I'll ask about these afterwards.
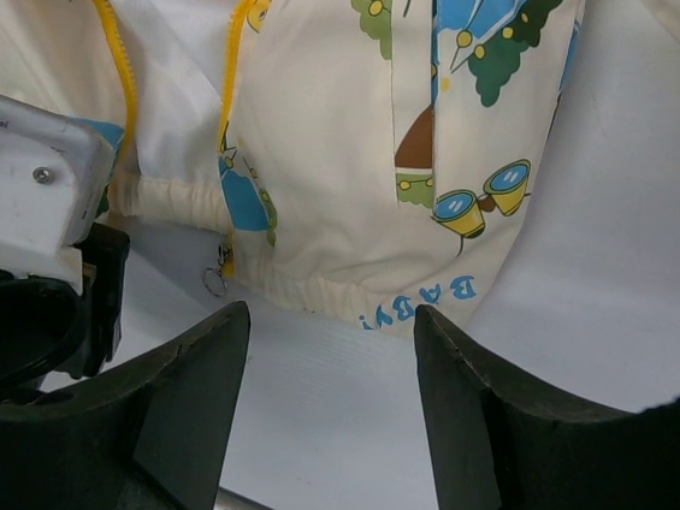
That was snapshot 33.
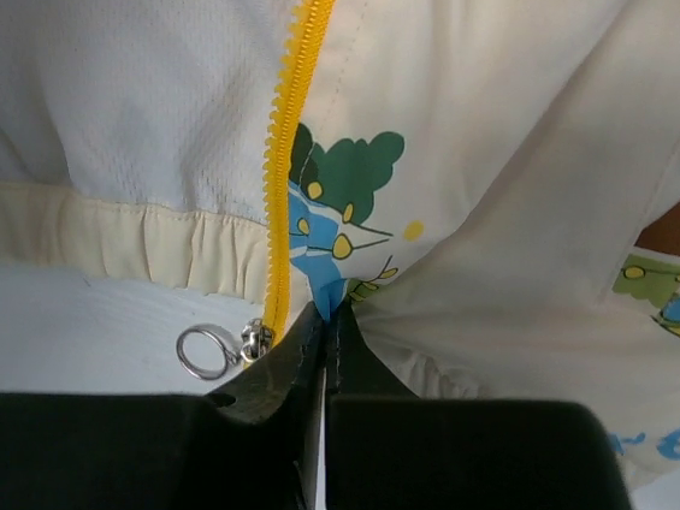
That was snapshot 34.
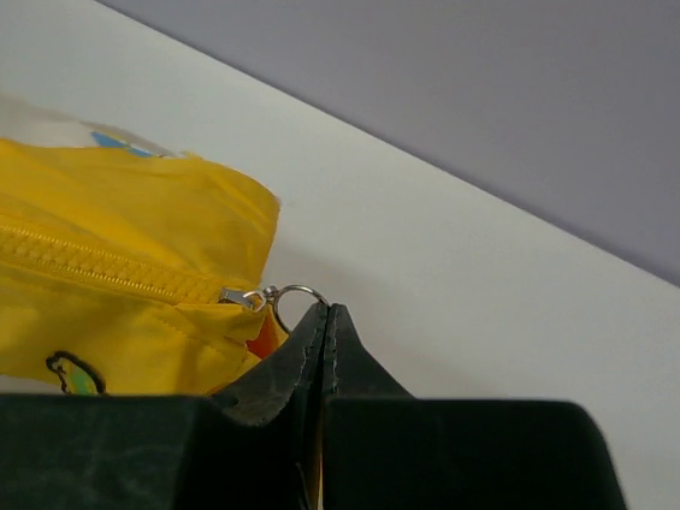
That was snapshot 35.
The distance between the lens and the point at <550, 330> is 504 millimetres.
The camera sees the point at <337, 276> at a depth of 496 millimetres.
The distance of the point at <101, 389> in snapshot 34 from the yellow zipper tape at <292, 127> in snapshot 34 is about 121 millimetres.
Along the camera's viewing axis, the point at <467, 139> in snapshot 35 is 530 millimetres out.
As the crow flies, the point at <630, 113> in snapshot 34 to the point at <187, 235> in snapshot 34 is 126 millimetres.
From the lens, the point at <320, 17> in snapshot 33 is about 184 millimetres away.
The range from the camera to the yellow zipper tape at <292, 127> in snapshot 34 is 120 millimetres.
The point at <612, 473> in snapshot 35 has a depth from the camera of 31 millimetres.
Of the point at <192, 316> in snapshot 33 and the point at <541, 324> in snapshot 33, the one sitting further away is the point at <192, 316> in snapshot 33.
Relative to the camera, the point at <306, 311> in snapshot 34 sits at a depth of 133 millimetres.
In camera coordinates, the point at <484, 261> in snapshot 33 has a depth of 213 millimetres.
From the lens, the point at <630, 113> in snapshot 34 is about 117 millimetres away.
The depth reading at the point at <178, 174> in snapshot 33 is 282 millimetres.
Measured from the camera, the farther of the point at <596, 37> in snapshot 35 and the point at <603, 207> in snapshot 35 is the point at <603, 207> in snapshot 35.
